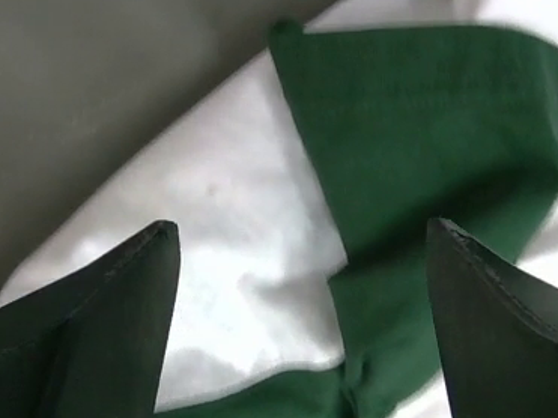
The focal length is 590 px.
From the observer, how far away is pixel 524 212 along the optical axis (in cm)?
18.9

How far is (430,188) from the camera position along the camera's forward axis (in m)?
0.191

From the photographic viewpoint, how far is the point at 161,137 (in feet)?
0.666

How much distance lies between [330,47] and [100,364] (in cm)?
11.8

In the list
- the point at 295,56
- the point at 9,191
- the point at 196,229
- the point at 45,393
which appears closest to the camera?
the point at 45,393

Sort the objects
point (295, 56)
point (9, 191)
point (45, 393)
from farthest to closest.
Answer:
point (9, 191) → point (295, 56) → point (45, 393)

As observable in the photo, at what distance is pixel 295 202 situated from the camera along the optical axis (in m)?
0.200

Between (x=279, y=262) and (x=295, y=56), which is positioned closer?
(x=295, y=56)

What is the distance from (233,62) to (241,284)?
0.259 ft

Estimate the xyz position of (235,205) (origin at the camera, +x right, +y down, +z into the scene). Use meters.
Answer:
(-0.015, -0.002, 0.200)

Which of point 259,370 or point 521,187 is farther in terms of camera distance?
point 259,370

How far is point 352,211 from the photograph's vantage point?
7.64 inches

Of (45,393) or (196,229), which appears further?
(196,229)

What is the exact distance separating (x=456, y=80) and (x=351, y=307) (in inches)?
3.21

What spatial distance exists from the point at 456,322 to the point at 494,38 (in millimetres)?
98

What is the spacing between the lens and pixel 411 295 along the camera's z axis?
192mm

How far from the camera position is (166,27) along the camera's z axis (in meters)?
0.198

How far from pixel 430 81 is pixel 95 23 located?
0.112 m

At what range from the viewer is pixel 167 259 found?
139 mm

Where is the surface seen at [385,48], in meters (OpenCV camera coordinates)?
(0.033, -0.049, 0.176)

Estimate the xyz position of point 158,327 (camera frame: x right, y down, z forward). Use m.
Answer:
(-0.026, 0.026, 0.133)

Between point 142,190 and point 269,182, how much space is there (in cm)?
4.3

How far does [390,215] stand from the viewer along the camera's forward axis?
19.5 centimetres
